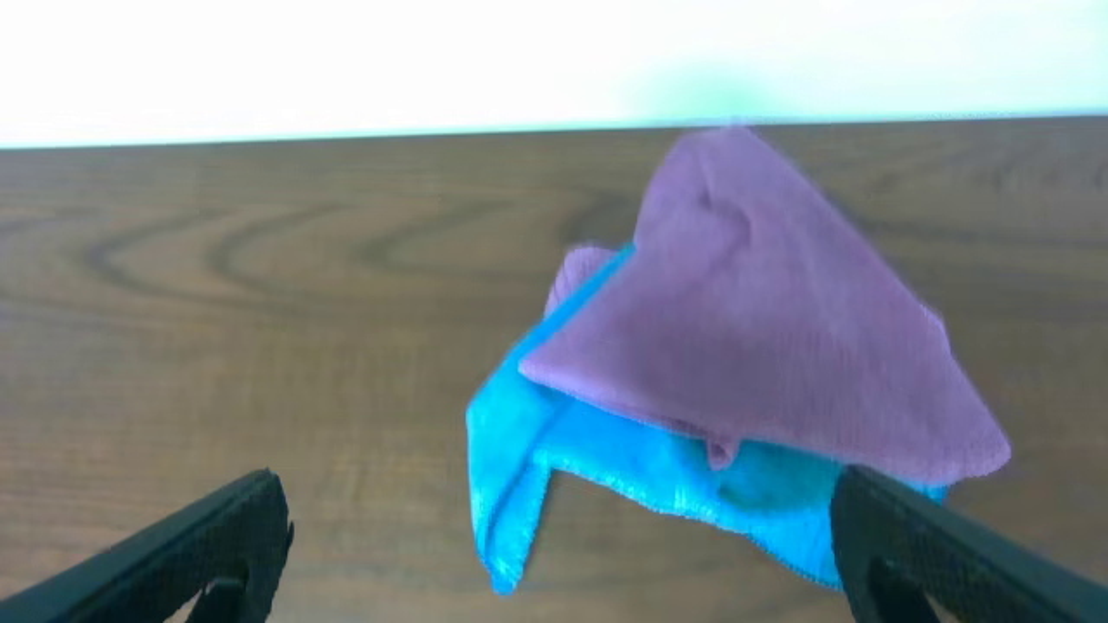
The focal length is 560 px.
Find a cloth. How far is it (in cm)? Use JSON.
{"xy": [755, 336], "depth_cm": 26.6}
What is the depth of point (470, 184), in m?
0.393
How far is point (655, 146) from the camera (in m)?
0.399
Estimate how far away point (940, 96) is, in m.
0.402
